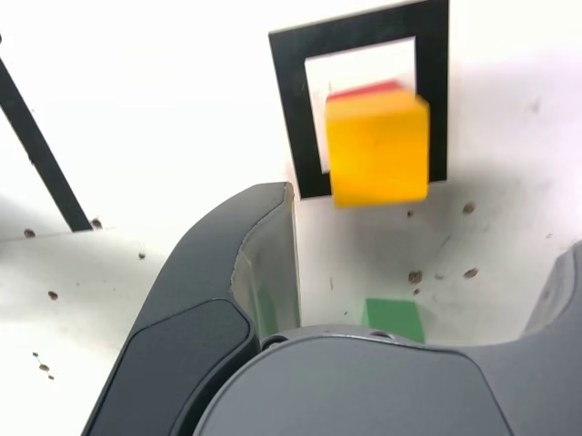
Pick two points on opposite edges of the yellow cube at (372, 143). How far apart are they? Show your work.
True size ≈ 3.9 cm
Endpoints: (328, 148), (427, 139)
Size in pixels = √((427 - 328)² + (148 - 139)²) = 99 px
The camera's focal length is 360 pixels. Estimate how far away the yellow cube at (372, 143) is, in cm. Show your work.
Depth = focal length · true size / size in pixels = 360 · 3.9 / 99 = 14.2 cm
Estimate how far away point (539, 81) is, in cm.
19.7
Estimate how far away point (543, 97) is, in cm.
20.0
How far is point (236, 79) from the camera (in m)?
0.214
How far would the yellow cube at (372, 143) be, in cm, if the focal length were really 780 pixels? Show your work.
Depth = focal length · true size / size in pixels = 780 · 3.9 / 99 = 30.7 cm
